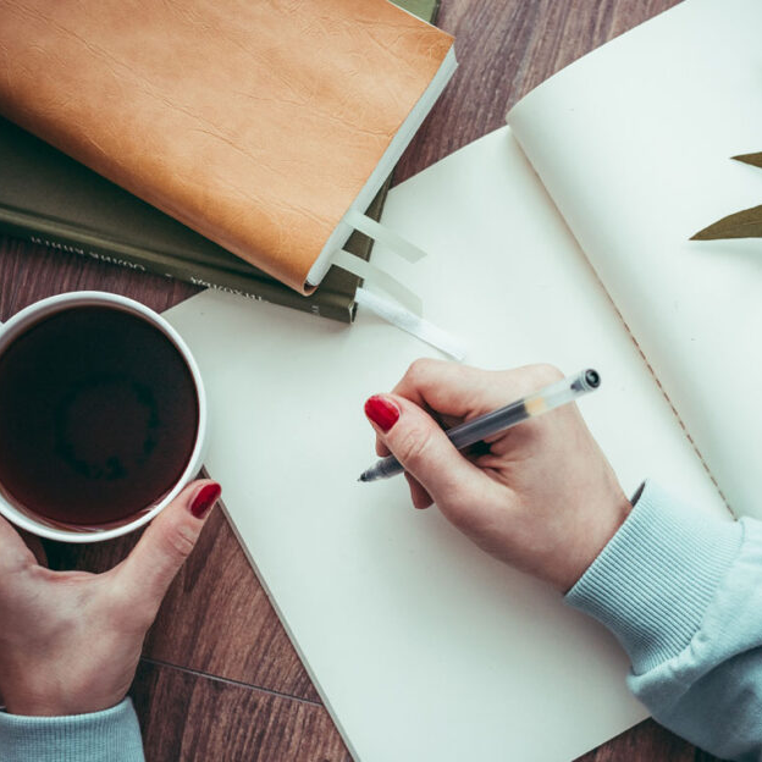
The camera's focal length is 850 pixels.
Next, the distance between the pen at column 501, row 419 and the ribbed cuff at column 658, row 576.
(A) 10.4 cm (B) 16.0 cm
A
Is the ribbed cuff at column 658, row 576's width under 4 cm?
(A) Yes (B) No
B
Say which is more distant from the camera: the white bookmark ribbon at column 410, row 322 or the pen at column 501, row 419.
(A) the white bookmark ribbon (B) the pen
A
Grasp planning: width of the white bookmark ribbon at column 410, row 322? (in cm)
0.9 cm
